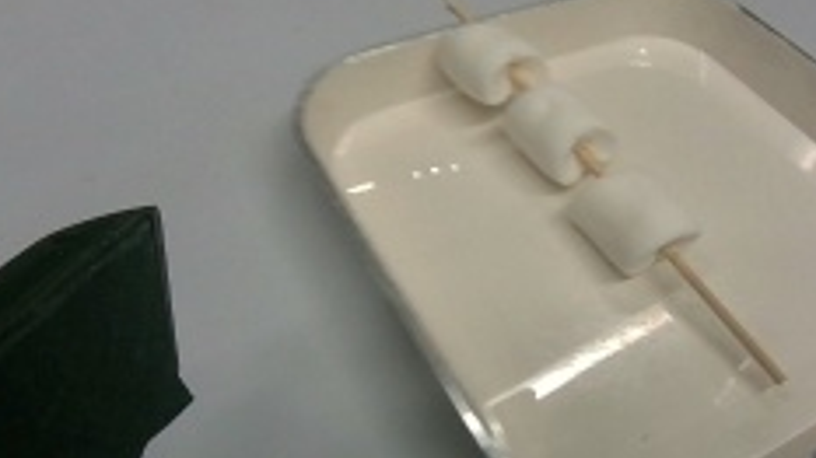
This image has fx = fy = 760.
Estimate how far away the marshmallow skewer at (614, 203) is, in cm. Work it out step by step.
True span ≈ 11.5 cm
Endpoints: (481, 57), (778, 383)
Apparent span = √((778 − 481)² + (383 − 57)²) = 441 px
Depth = focal length × true span ÷ apparent span = 760 × 11.5 ÷ 441 = 19.8 cm
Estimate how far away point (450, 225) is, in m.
0.195
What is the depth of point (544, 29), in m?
0.238
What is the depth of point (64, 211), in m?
0.192
